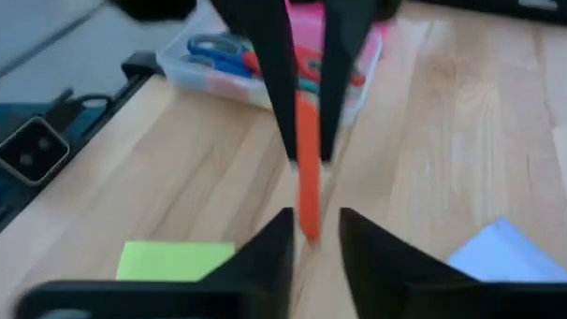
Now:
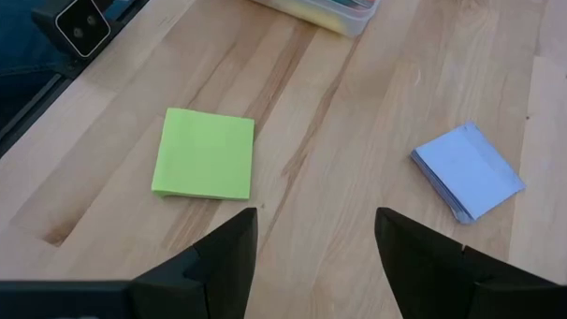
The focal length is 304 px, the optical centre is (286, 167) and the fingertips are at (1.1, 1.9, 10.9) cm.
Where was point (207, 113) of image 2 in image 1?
[175, 243]
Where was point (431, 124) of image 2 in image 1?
[455, 226]
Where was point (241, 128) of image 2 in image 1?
[217, 258]
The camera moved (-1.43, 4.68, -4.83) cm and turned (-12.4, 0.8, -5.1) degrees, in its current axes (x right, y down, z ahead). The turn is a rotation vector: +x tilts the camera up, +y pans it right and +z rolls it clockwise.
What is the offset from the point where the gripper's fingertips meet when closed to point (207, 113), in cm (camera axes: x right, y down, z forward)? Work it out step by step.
Same point in image 1: (175, 243)
Lens distortion: small
With the camera's turn undone = (175, 243) rotated by (12.4, -0.8, 5.1) degrees = (170, 166)
Shift in y = 166 - 113 = 53 px
Pixels from centre = 166 - 167 = -1 px
Depth = (focal length · move down - pixels from centre · move ahead) / shift = (304 · 4.68 - (-1) · (-4.83)) / 53 = (1422.72 - 4.83) / 53 = 1417.89 / 53 = 26.8 cm
Right of the camera = (x - centre x) · depth / focal length = (207 - 286) · 26.8 / 304 = -7.0 cm
Down from the camera = (y - centre y) · depth / focal length = (113 - 167) · 26.8 / 304 = -4.8 cm
From the fingertips = (right, down, depth) - fingertips = (-7.0, -4.8, 26.8) - (1.1, 1.9, 10.9) = (-8.1, -6.7, 15.9) cm
Between the fingers? no
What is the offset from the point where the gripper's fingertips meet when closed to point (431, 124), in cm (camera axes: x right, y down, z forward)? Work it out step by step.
Same point in image 1: (455, 226)
Lens distortion: small
With the camera's turn undone = (455, 226) rotated by (12.4, -0.8, 5.1) degrees = (443, 173)
Shift in y = 173 - 124 = 49 px
Pixels from centre = 173 - 167 = 6 px
Depth = (focal length · move down - pixels from centre · move ahead) / shift = (304 · 4.68 - 6 · (-4.83)) / 49 = (1422.72 - (-28.98)) / 49 = 1451.7 / 49 = 29.6 cm
Right of the camera ≈ 14.3 cm
Down from the camera ≈ -4.2 cm
From the fingertips = (right, down, depth) - fingertips = (14.3, -4.2, 29.6) - (1.1, 1.9, 10.9) = (13.2, -6.1, 18.7) cm
Between the fingers? no
